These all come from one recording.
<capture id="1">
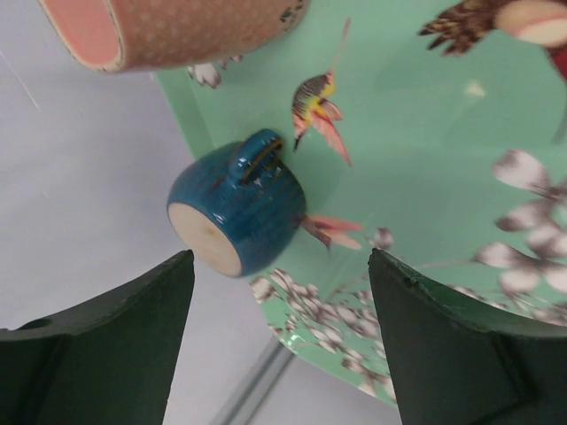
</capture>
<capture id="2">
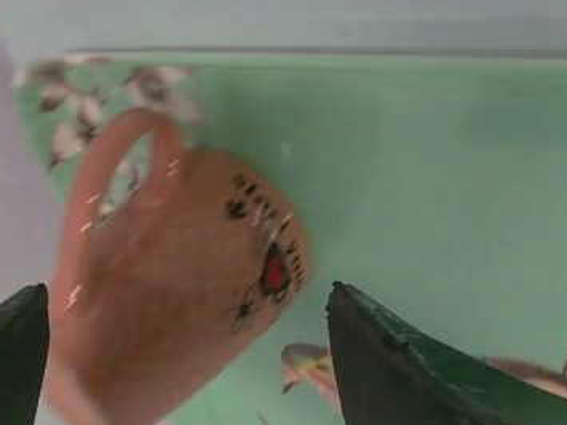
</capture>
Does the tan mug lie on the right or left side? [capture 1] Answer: left
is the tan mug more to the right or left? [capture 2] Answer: left
